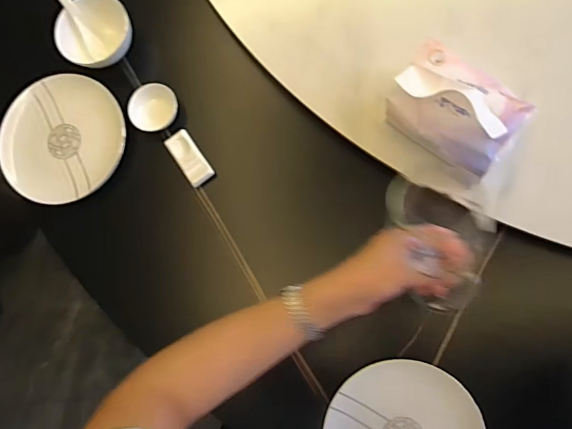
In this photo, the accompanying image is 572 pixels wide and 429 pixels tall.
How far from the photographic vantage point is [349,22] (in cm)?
62.5

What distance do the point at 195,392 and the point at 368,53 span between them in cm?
49.8

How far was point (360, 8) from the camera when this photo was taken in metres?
0.628

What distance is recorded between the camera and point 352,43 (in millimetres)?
615

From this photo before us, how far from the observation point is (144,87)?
670 millimetres

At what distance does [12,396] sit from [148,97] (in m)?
1.337

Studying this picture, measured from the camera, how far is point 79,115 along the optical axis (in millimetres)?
696

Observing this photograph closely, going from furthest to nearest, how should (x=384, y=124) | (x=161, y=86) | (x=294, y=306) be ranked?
(x=161, y=86), (x=384, y=124), (x=294, y=306)

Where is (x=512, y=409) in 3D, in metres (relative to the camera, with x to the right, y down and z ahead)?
(0.330, 0.284, 0.553)

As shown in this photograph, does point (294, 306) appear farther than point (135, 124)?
No

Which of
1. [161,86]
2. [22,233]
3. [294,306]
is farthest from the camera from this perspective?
[22,233]

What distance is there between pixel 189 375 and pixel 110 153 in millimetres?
432

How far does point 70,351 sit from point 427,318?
1.419 meters

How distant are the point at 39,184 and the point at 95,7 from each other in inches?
11.32

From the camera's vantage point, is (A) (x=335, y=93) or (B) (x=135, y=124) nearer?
(A) (x=335, y=93)

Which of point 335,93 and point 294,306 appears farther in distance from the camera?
point 335,93

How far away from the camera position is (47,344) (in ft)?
4.988

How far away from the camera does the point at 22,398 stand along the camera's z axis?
57.51 inches

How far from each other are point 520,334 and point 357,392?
264mm

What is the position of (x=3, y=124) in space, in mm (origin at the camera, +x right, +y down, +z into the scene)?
(-439, -137, 717)

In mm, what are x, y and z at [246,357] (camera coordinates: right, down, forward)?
(-35, 130, 372)

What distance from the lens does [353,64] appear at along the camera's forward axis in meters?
0.606

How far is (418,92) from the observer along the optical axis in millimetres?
477
